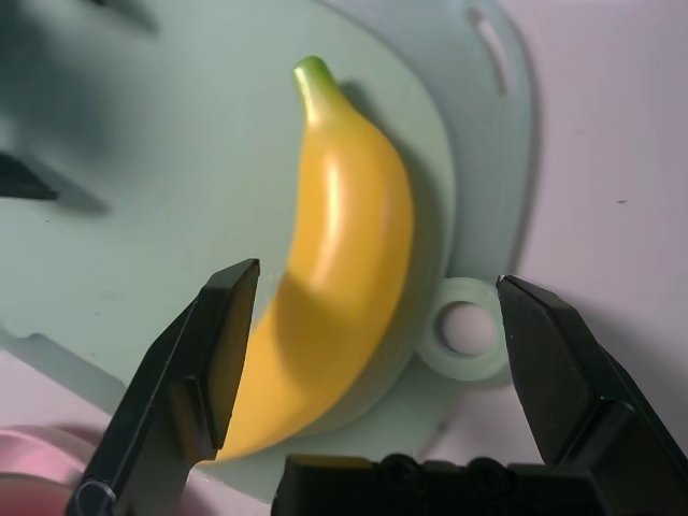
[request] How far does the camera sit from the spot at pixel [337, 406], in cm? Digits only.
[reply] 16.0
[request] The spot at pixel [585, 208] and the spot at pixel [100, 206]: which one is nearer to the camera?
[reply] spot at pixel [585, 208]
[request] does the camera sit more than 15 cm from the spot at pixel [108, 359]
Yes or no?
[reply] Yes.
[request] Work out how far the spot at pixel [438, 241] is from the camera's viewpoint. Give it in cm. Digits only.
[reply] 13.9
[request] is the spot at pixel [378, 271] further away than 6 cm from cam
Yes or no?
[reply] Yes.
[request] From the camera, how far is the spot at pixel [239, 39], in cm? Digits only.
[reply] 16.0
